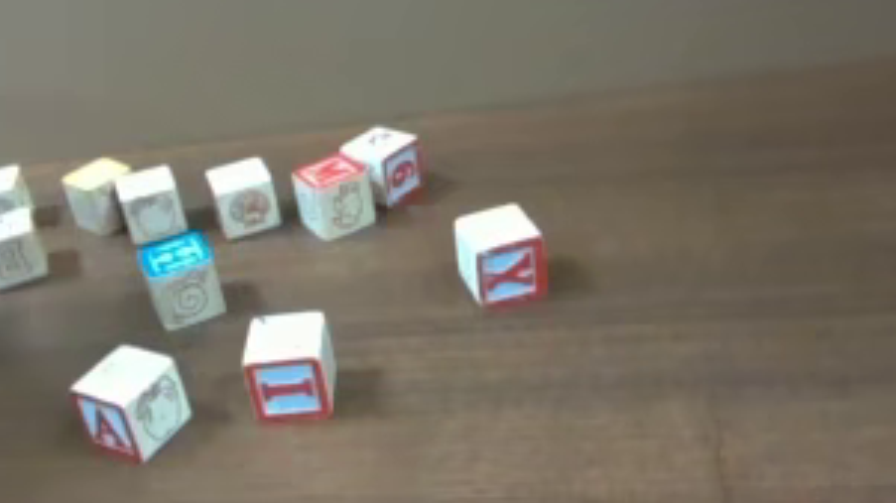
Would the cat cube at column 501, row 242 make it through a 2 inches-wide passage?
yes
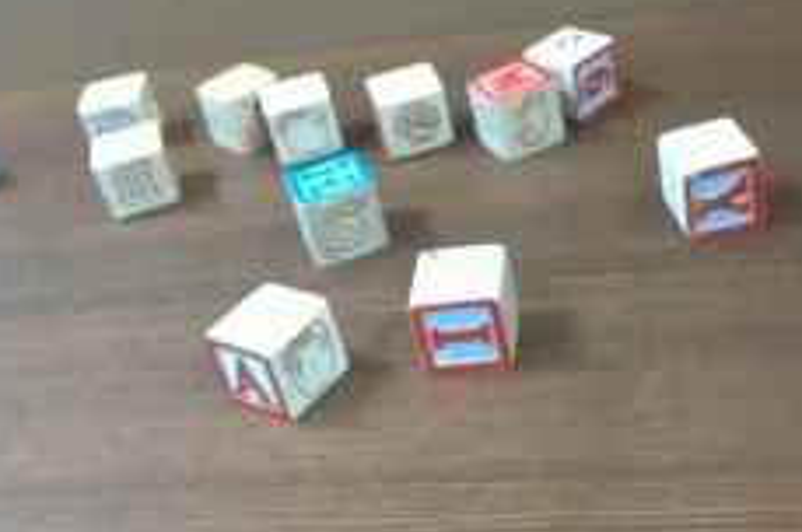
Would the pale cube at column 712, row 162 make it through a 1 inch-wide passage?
no
